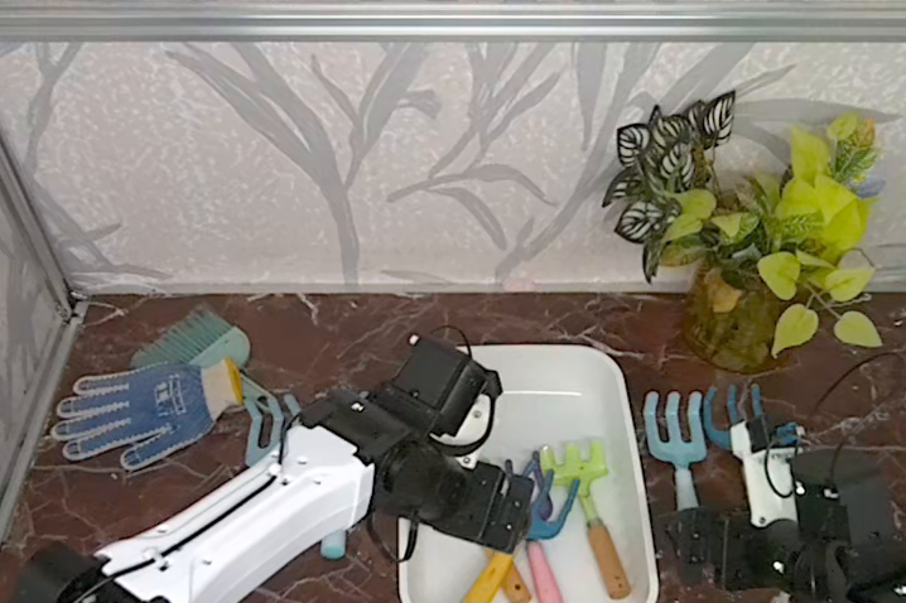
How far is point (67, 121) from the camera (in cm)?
107.0
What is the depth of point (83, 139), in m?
1.091
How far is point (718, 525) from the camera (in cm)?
77.3
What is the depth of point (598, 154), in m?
1.117
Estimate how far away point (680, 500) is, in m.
1.012
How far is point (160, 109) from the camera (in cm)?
106.0
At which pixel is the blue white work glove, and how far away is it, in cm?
(134, 415), 109.9 cm
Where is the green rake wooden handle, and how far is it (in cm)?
(591, 464), 104.7 cm
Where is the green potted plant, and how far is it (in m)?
(761, 263), 0.941 m
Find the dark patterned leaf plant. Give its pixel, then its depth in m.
(663, 157), 1.055 m
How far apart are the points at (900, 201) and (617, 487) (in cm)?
53.2
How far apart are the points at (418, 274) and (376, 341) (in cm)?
12.6
